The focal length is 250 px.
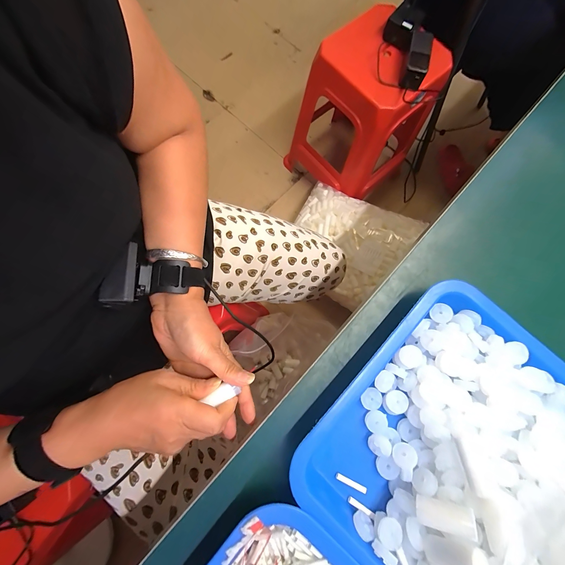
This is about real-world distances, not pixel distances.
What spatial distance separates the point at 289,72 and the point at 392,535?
1.838 m

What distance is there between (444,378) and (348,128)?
1253 mm

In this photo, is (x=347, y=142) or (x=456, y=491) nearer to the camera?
(x=456, y=491)

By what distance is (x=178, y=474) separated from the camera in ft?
1.269

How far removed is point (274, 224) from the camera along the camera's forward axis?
495mm

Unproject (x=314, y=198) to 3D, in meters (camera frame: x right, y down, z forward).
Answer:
(0.121, -0.314, 0.945)

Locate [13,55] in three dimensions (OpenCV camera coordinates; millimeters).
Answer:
(-143, -121, 135)

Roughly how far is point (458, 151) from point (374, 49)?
0.804 m

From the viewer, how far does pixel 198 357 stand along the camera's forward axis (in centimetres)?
25.3

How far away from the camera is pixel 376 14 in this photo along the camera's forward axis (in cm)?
74.8

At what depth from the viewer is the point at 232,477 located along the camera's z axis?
249mm

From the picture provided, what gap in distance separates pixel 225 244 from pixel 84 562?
3.654ft

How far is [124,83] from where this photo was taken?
7.53 inches

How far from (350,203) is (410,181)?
482 millimetres

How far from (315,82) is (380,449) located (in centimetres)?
94.7

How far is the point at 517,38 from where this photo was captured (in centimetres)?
70.9

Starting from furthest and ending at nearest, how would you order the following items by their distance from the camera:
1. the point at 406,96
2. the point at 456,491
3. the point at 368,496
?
the point at 406,96 → the point at 368,496 → the point at 456,491

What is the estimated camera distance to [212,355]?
0.844 feet

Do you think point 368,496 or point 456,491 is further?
point 368,496

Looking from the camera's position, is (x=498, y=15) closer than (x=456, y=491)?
No

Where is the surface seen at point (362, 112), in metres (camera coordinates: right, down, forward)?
(0.239, -0.507, 0.752)

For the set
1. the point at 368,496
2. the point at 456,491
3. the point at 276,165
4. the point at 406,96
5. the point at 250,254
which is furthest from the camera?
the point at 276,165

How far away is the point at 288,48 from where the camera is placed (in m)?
1.348
